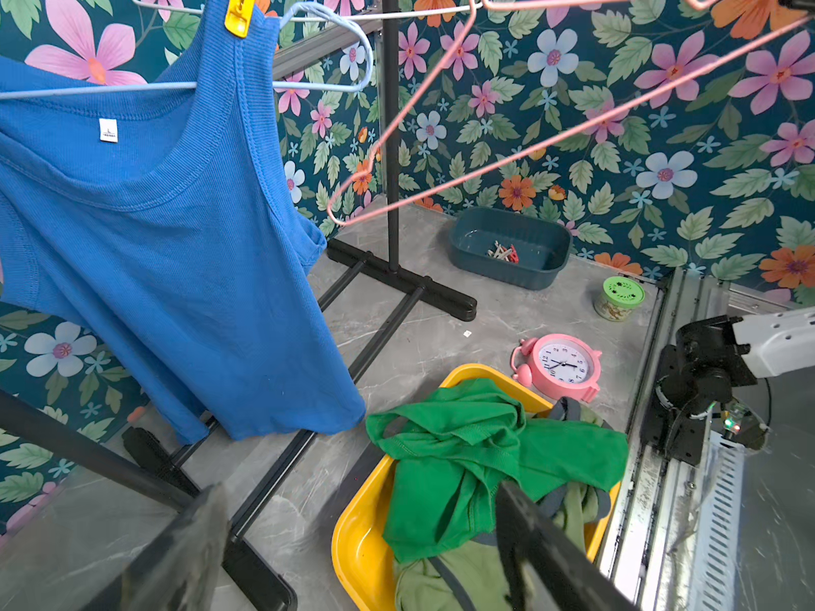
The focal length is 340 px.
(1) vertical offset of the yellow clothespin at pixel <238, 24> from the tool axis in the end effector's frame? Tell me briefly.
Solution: Shift 136 mm up.
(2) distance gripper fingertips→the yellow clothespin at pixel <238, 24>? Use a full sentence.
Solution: The separation between the fingertips and the yellow clothespin at pixel <238, 24> measures 237 mm.
